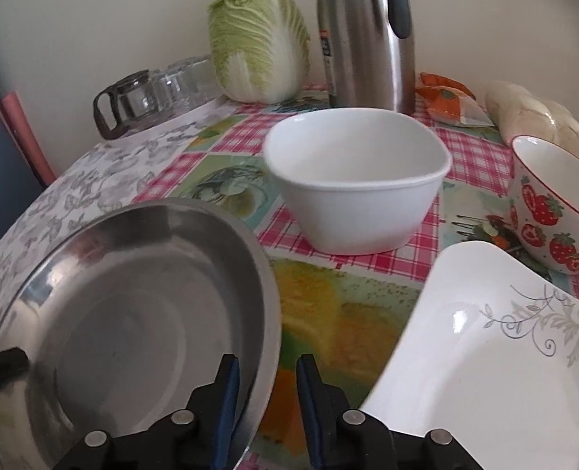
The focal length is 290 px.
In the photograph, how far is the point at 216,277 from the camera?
17.1 centimetres

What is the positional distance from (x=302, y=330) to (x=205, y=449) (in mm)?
94

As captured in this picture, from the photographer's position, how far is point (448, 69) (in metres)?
0.400

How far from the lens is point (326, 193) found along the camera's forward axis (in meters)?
0.134

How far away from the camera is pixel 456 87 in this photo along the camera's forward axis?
34.6 cm

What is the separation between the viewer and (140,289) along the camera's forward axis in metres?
0.177

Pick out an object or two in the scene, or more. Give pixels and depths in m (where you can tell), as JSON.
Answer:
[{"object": "steel plate", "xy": [129, 322], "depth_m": 0.160}, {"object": "cabbage", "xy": [261, 39], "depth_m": 0.328}, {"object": "glass jug", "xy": [129, 101]}, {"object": "white bowl", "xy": [355, 181]}, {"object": "steel thermos", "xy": [365, 30]}, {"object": "strawberry bowl", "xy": [563, 209]}]

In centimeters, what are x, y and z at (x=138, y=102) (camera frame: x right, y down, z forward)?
(-26.8, -26.1, 45.0)

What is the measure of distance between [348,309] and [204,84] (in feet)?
1.538

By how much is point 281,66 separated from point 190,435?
42.2cm

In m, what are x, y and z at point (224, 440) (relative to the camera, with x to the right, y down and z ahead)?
(-0.018, 0.058, 0.066)

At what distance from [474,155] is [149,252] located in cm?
32.2

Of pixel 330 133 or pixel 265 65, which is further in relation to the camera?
pixel 265 65

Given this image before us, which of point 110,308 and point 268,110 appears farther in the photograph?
point 268,110

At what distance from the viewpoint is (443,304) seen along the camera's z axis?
0.120 metres

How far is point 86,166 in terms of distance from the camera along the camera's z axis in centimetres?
42.3

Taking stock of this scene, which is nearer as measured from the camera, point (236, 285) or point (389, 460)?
point (389, 460)

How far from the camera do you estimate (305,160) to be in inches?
8.39
